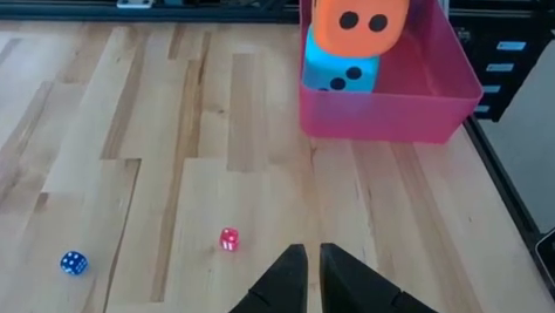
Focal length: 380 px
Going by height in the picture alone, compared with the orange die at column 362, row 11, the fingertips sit lower.
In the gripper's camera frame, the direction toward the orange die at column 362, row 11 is up.
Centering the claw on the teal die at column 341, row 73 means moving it 5 centimeters to the right and 4 centimeters up.
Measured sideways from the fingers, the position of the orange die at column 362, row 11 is 6 centimeters to the right.
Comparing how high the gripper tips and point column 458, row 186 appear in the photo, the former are lower.
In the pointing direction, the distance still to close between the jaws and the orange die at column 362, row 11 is 27 centimeters.
